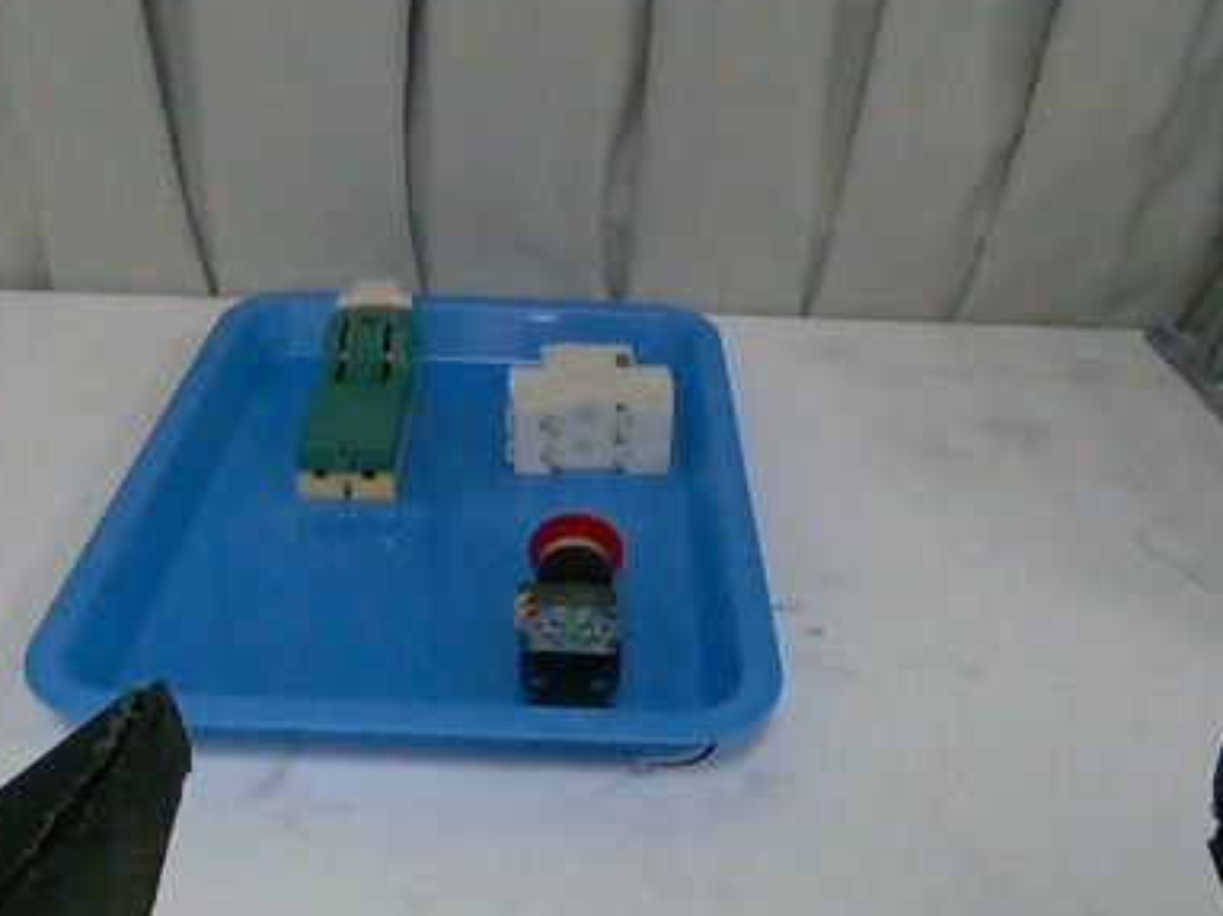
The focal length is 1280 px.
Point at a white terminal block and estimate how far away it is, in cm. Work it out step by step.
Location: (589, 406)
Edges: (509, 408), (672, 408)
Span in pixels = 672 - 509 = 163 px
True span ~ 7.4 cm
Distance = focal length * true span / span in pixels = 1280 * 7.4 / 163 = 58.1 cm
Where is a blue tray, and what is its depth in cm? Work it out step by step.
Location: (298, 620)
Edges: (110, 505), (755, 536)
Span in pixels = sqrt((755 - 110)**2 + (536 - 505)**2) = 646 px
True span ~ 26.1 cm
Distance = focal length * true span / span in pixels = 1280 * 26.1 / 646 = 51.7 cm
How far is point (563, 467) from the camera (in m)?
0.595
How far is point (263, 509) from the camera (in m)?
0.569
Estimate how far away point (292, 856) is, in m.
0.409
